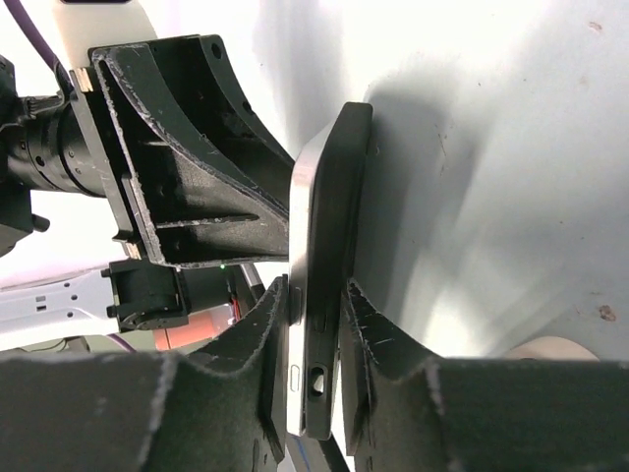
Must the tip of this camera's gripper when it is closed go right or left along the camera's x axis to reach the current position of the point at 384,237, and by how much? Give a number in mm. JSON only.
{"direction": "right", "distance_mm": 31}

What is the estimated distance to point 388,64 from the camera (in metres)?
0.150

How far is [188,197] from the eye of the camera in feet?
0.607

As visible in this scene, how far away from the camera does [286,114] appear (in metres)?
0.256

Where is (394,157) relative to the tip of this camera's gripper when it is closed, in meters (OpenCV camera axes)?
(0.032, -0.050, 0.009)

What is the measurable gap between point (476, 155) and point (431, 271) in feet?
0.164

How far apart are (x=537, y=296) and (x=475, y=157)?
0.150 ft

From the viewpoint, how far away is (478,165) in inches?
4.75

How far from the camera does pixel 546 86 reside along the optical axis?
9.6cm

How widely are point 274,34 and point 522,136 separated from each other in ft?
0.635

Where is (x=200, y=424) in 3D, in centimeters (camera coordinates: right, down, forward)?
(-1.2, 1.8, 3.8)

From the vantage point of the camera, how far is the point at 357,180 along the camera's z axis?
132 mm

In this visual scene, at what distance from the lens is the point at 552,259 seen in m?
0.103

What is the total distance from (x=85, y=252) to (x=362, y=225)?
0.709 metres

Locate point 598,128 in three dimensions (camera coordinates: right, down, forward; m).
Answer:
(0.064, -0.025, 0.087)

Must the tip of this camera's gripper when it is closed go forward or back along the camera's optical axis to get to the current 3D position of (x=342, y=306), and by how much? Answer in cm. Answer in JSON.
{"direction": "back", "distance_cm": 4.2}

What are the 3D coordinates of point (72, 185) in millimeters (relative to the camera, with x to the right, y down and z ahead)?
(-137, -29, 211)

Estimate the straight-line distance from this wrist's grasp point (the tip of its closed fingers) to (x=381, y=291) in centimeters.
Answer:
5.2

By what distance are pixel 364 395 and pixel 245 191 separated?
0.138 m

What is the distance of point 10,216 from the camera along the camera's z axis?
0.226 m

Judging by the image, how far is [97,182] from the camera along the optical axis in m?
0.202

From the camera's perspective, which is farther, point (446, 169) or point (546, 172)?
point (446, 169)

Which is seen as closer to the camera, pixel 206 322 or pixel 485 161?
pixel 485 161

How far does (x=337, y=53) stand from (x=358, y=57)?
0.75 inches

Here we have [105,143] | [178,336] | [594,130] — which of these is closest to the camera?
[594,130]

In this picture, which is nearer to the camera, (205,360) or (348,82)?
(205,360)

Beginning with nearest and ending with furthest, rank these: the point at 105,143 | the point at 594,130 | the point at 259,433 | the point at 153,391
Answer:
the point at 153,391, the point at 259,433, the point at 594,130, the point at 105,143
